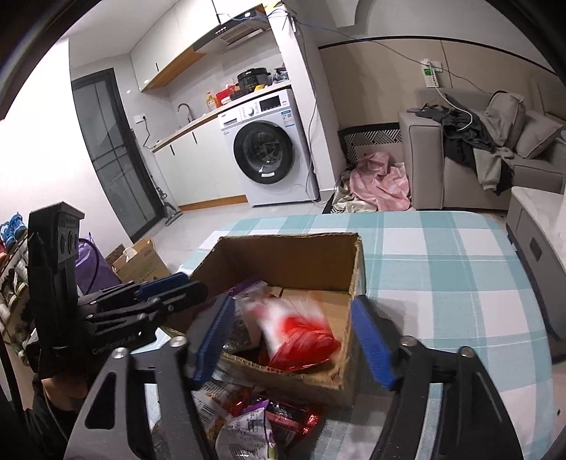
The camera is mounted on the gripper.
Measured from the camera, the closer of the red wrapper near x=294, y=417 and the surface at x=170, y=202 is the red wrapper near x=294, y=417.
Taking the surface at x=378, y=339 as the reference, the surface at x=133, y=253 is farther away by 0.99 meters.
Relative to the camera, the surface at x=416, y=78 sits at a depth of 1.09 meters.
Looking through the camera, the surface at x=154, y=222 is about 2.13 meters away.
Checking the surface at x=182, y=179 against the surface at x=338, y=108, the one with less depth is the surface at x=338, y=108.
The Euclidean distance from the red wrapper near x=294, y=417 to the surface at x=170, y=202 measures 2.65 meters.
